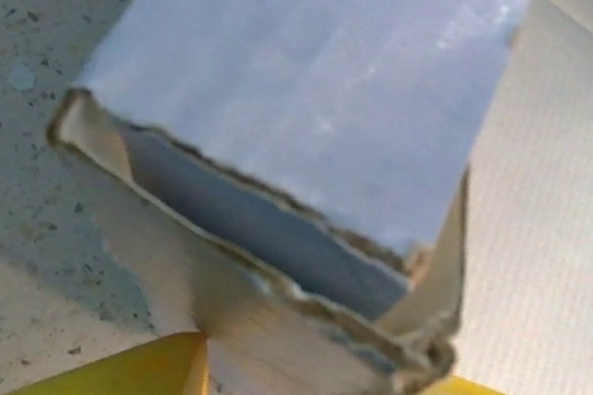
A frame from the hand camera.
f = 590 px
Estimate the straight-line distance from the gripper tips to the box seen at (342, 15). In centimeters, please. Answer in JSON.
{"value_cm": 6.3}
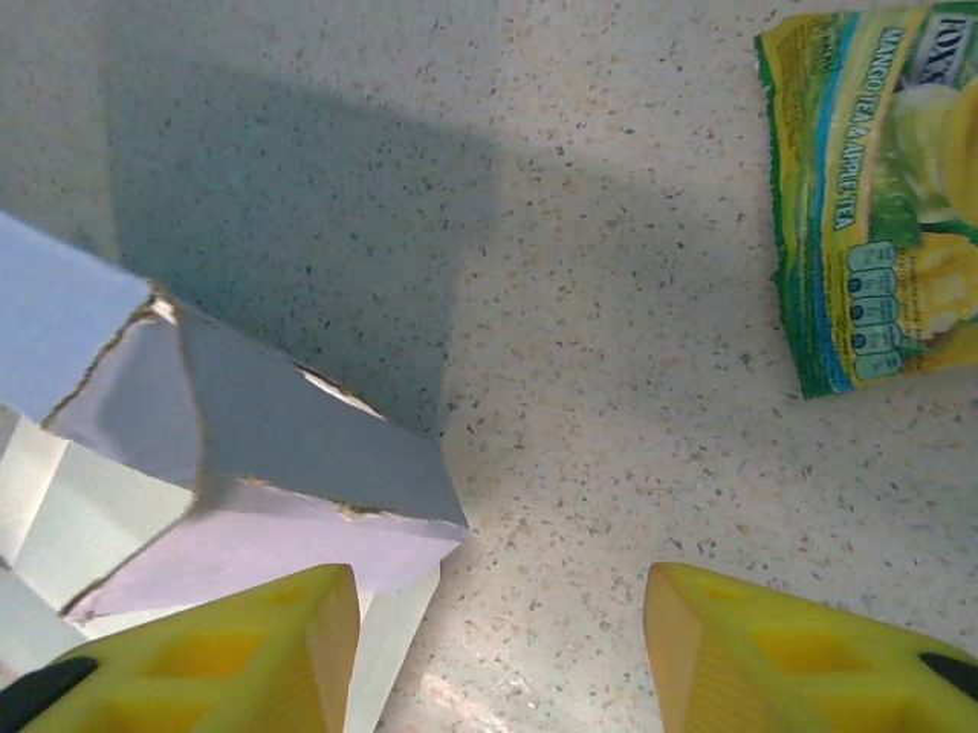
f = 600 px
Estimate the straight-line distance from the gripper tips to the packet seen at (871, 199). In centimeters, please. Answer in JSON.
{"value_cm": 16.7}
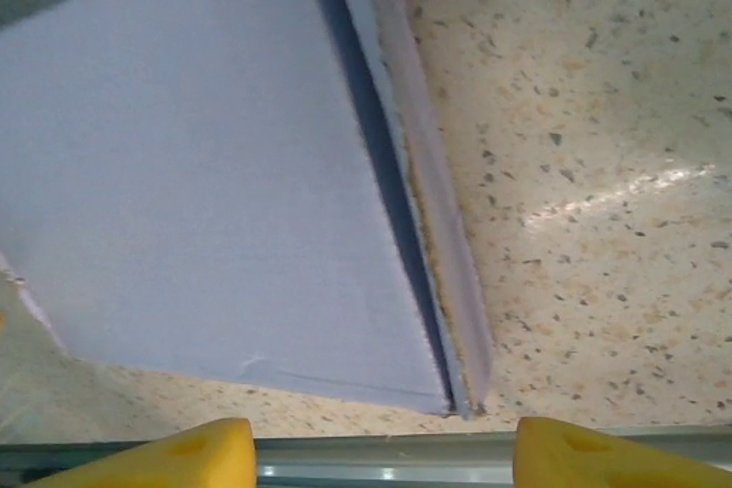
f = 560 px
Estimate the straight-line distance from the gripper tips to the metal rail seen at (487, 483). In centimeters, please. Answer in JSON.
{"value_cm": 14.4}
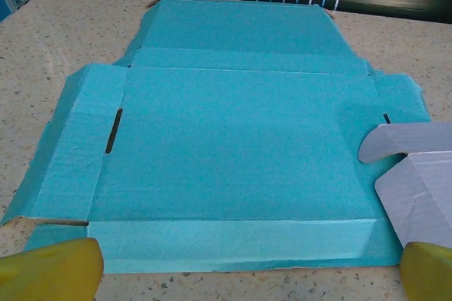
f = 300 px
Estimate the straight-line distance from the gripper tips to the lavender blank seen at (442, 186). In centimeters, please. Answer in JSON.
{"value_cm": 14.4}
